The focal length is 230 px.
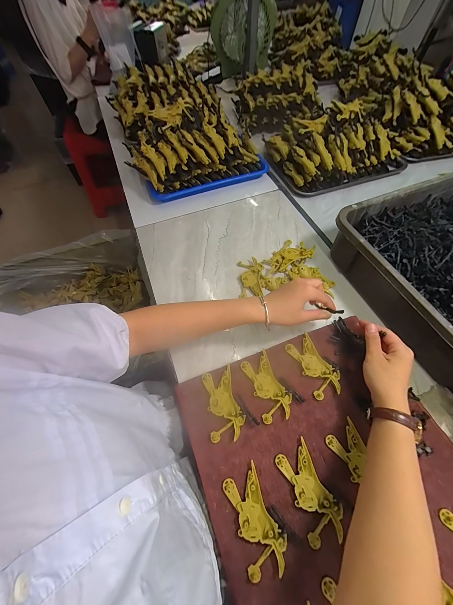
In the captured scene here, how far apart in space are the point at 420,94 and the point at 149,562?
40.46 inches

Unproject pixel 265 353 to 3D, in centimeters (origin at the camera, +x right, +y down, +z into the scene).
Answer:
(6.7, 8.7, 39.5)

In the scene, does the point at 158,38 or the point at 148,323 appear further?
the point at 158,38

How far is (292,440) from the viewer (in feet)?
1.08

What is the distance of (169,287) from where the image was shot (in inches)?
19.19

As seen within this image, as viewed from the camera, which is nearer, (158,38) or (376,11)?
(158,38)

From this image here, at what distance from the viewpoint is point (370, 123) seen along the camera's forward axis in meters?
0.59

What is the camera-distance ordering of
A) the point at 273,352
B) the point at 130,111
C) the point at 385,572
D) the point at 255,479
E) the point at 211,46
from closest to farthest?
the point at 385,572 → the point at 255,479 → the point at 273,352 → the point at 130,111 → the point at 211,46

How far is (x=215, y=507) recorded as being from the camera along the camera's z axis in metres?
0.30

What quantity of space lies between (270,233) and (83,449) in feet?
1.69

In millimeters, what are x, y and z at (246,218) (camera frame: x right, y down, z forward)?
(50, -209, 582)

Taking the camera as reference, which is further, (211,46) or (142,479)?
(211,46)

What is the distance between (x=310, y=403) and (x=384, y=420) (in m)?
0.10

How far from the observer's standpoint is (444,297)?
0.36 m

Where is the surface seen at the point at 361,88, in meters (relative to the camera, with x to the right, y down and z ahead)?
(0.442, -0.702, 0.762)

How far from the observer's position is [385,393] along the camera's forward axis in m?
0.29

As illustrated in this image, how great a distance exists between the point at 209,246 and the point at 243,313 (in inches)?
9.61

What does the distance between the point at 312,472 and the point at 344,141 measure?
68.8 cm

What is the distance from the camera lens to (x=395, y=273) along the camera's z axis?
1.186 ft

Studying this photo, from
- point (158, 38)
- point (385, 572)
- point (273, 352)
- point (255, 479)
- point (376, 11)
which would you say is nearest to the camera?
point (385, 572)

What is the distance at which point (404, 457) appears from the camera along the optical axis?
0.810 ft

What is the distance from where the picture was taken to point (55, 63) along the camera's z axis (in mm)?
1073

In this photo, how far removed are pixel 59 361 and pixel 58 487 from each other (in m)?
0.10
